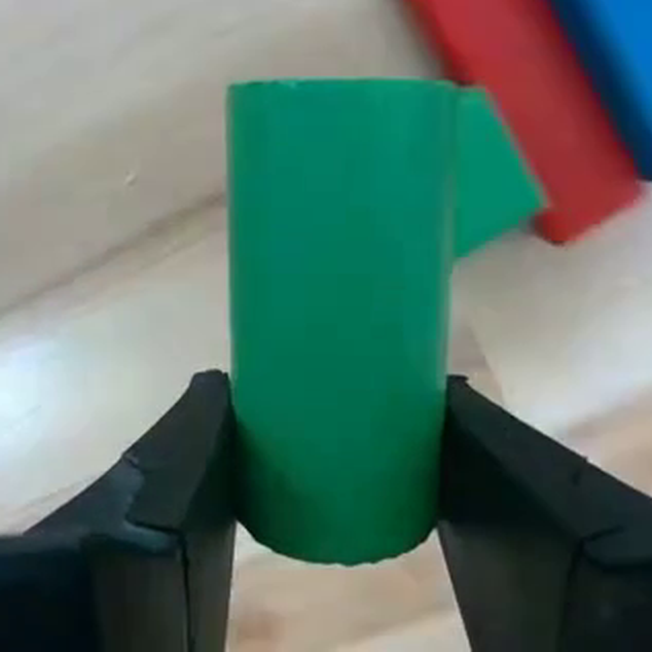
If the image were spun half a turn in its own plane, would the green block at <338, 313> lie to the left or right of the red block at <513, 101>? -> Right
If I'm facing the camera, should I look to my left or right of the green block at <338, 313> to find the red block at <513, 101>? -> Left
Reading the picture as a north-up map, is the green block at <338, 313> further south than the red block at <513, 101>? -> Yes
